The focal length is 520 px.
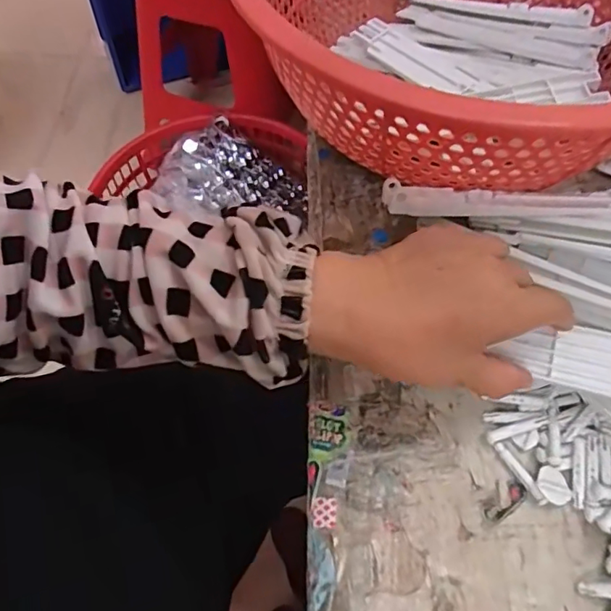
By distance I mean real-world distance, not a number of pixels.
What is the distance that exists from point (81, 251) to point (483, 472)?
0.26 metres

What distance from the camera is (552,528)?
313 mm

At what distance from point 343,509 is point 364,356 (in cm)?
10.3

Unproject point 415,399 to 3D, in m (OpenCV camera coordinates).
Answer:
(0.071, 0.059, 0.345)

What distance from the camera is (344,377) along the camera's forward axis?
1.159 ft

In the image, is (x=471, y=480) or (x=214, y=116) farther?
(x=214, y=116)

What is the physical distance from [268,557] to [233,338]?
74.4cm

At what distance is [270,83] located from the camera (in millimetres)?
1094

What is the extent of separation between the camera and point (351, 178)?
1.433ft

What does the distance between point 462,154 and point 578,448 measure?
190mm

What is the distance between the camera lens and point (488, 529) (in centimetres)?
31.1

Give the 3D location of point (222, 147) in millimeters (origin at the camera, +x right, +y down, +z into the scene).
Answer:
(-163, -311, 994)

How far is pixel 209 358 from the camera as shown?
278mm

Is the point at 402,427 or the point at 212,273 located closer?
the point at 212,273

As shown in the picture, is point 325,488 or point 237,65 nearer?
point 325,488

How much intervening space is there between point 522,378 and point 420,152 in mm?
152

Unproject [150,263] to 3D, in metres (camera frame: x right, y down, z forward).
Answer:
(-0.077, -0.022, 0.259)

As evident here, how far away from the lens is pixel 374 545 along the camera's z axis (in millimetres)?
304

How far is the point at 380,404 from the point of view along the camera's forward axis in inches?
13.49

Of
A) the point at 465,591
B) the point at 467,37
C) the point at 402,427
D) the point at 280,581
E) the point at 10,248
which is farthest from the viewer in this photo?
the point at 280,581

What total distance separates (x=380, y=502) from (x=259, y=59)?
3.173 feet

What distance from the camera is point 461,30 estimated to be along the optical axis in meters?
0.50

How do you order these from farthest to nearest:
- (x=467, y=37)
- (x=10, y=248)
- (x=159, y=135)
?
1. (x=159, y=135)
2. (x=467, y=37)
3. (x=10, y=248)
